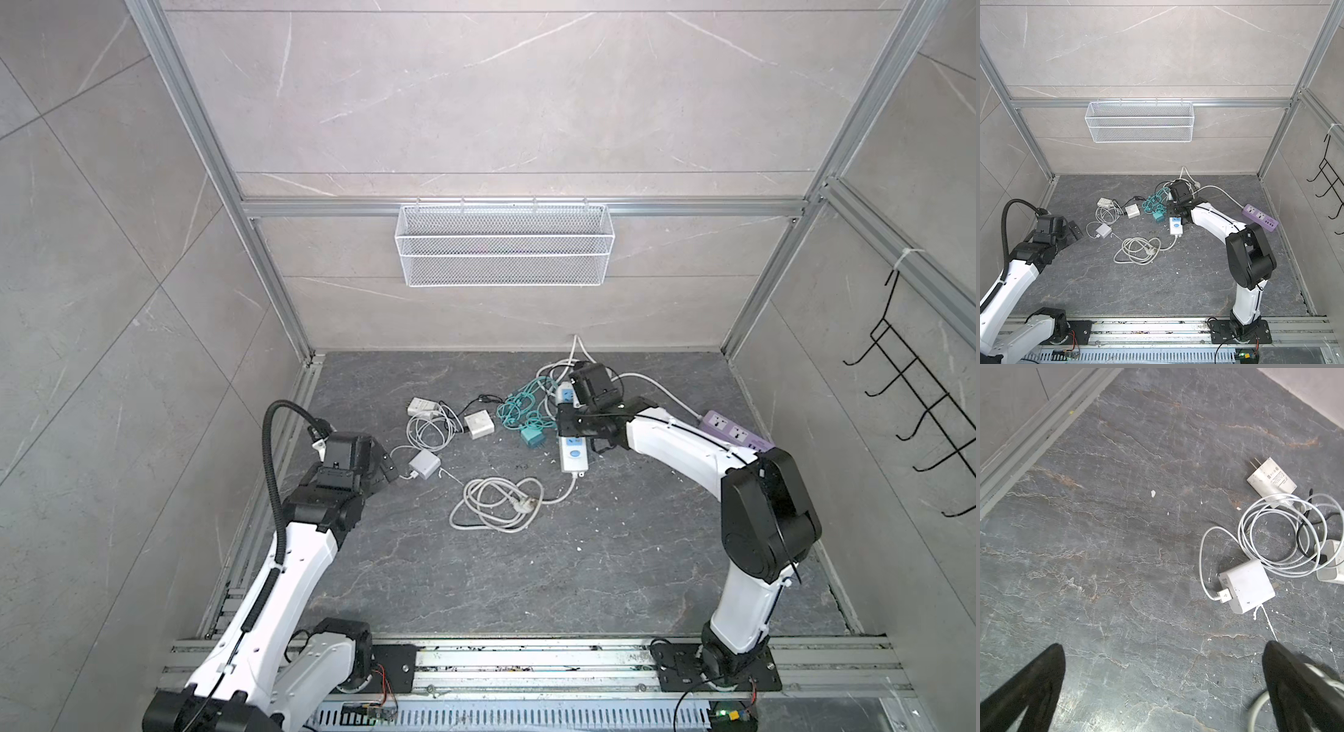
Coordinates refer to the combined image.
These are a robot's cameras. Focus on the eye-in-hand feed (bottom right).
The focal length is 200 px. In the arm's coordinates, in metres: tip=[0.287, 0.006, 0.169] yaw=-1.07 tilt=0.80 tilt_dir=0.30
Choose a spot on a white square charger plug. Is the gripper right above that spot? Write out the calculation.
White square charger plug: at (1246, 585)
Going straight down, the gripper lands at: (1137, 630)
Offset right in the image ≈ 0.127 m
Offset up in the image ≈ 0.047 m
Image right, in the arm's axes = (cos(yaw), sin(yaw)) = (cos(-1.07), sin(-1.07)) = (0.480, -0.877)
Image up, in the arm's axes = (-sin(yaw), cos(yaw)) = (0.877, 0.480)
Move = offset right × image right + offset up × image up = 0.127 × (0.480, -0.877) + 0.047 × (0.877, 0.480) = (0.102, -0.089) m
Goal = tip + move = (0.287, 0.006) + (0.102, -0.089) = (0.389, -0.083) m
Distance to move = √(0.102² + (-0.089)²) = 0.135 m
Lined up (within 0.02 m)? 0.135 ≥ 0.02, so no
